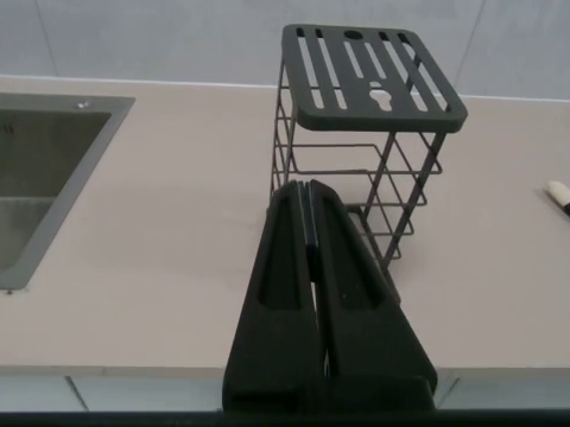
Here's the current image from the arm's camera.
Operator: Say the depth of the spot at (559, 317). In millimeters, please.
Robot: About 377 millimeters
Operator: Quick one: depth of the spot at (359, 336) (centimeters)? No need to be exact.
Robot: About 7 centimeters
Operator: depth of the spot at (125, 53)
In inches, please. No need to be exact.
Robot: About 27 inches
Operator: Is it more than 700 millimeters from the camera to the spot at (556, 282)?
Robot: No
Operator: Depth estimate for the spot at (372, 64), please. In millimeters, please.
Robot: About 274 millimeters
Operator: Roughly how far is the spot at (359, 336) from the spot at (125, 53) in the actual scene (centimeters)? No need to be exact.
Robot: About 74 centimeters
